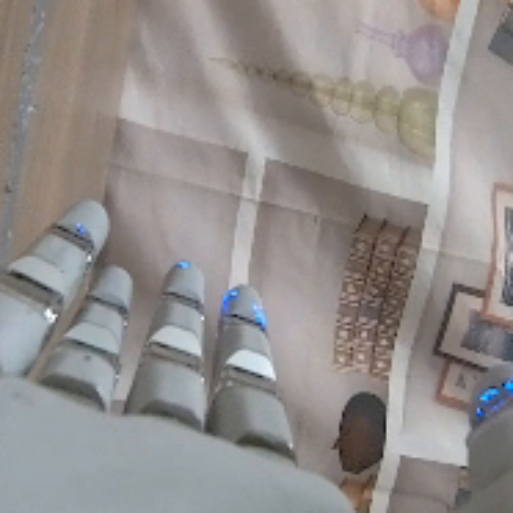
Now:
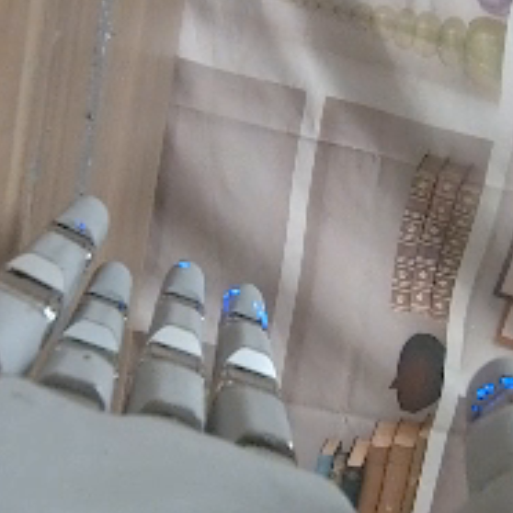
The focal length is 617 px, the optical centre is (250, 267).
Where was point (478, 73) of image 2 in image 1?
[413, 139]
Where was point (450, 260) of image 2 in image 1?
[391, 320]
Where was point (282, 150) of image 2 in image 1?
[224, 210]
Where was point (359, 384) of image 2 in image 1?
[302, 445]
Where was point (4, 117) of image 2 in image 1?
out of view
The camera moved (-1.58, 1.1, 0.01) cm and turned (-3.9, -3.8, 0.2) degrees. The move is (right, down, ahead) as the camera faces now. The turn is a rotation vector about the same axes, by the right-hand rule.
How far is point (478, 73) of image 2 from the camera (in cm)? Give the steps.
Same point in image 1: (413, 139)
Lens distortion: small, but non-square pixels can throw off triangulation
Depth ≈ 51.2 cm
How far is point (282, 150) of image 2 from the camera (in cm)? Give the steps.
Same point in image 1: (224, 210)
Lens distortion: small, but non-square pixels can throw off triangulation
Depth ≈ 53.7 cm
